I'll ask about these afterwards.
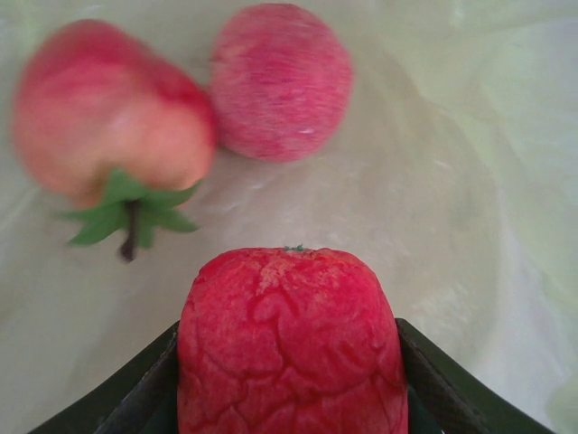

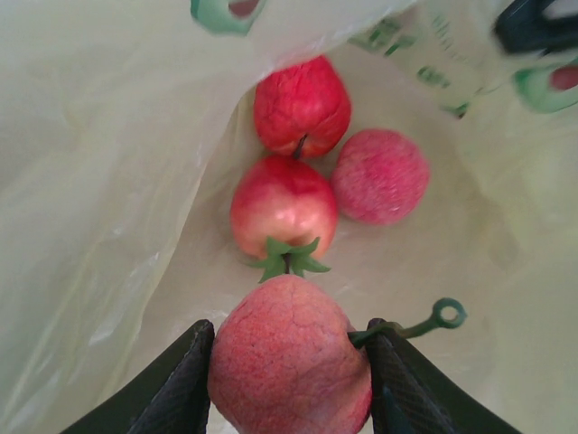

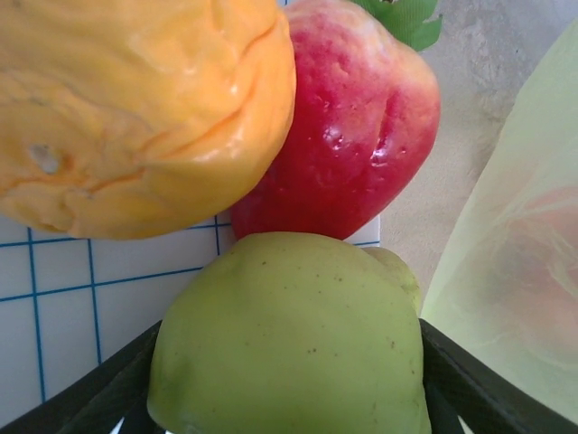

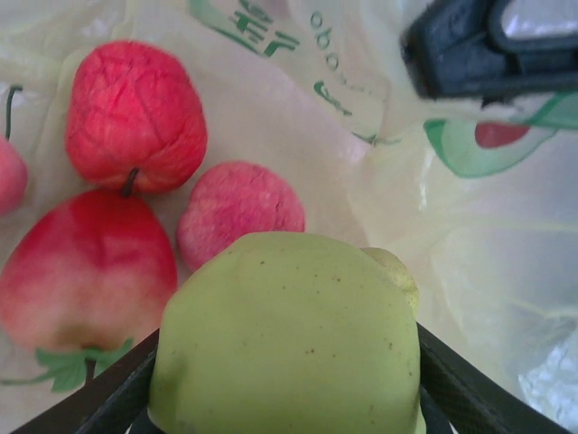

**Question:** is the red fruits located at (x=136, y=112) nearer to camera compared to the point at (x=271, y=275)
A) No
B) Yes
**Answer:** A) No

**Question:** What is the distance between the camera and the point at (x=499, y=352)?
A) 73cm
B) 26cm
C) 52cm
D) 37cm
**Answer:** B) 26cm

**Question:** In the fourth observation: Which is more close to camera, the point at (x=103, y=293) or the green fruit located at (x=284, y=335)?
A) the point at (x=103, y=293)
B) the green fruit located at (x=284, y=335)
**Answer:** B) the green fruit located at (x=284, y=335)

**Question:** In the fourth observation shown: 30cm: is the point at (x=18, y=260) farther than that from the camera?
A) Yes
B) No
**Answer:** B) No

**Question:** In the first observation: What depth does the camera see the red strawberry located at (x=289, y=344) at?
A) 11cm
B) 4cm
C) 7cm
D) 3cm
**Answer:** C) 7cm

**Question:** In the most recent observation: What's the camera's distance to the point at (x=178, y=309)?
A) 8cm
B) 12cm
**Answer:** A) 8cm

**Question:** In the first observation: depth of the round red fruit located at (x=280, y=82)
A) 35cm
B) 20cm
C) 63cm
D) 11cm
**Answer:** D) 11cm

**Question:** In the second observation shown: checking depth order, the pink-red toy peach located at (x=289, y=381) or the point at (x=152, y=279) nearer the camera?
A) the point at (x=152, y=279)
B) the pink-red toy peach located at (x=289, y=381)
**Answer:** B) the pink-red toy peach located at (x=289, y=381)

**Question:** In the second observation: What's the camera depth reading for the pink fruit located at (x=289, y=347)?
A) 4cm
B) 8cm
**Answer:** B) 8cm

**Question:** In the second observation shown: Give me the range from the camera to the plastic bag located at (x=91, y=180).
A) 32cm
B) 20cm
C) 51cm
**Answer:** B) 20cm

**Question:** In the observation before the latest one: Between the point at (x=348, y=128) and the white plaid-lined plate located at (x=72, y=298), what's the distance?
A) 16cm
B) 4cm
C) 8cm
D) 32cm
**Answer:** C) 8cm

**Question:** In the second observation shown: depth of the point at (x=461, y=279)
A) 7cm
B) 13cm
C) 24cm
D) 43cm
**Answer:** C) 24cm

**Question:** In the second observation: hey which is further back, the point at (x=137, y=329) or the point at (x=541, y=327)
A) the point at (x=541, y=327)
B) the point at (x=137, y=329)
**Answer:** A) the point at (x=541, y=327)

